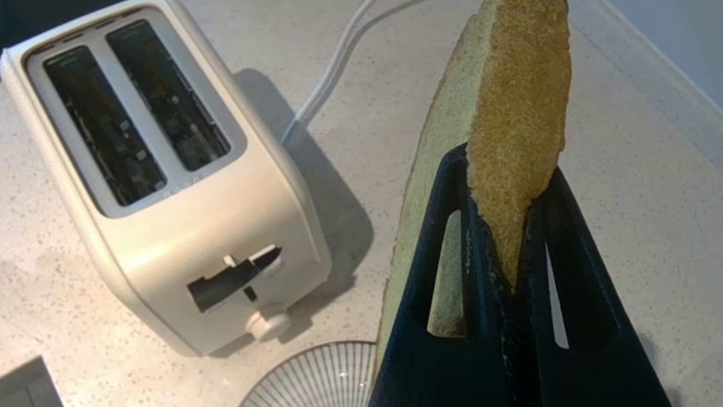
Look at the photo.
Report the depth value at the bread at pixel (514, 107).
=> ~4.2 in.
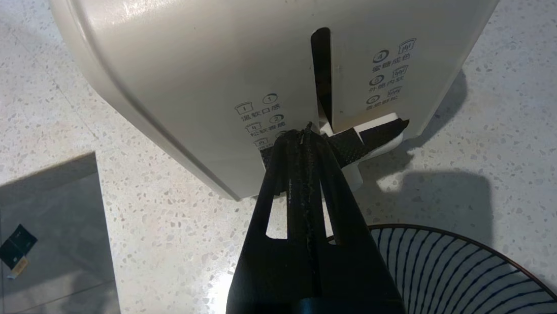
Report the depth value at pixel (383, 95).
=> ~4.3 in.
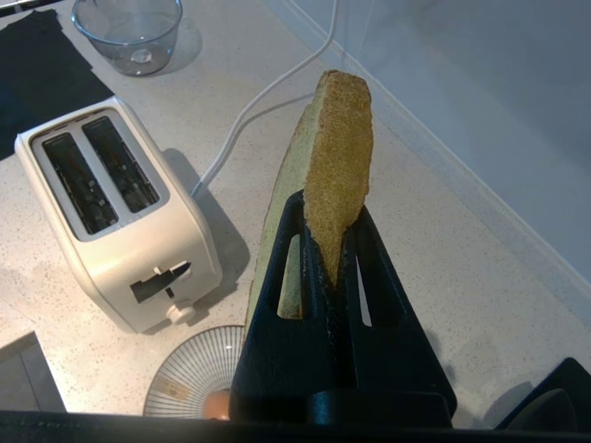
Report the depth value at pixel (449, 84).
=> ~22.0 in.
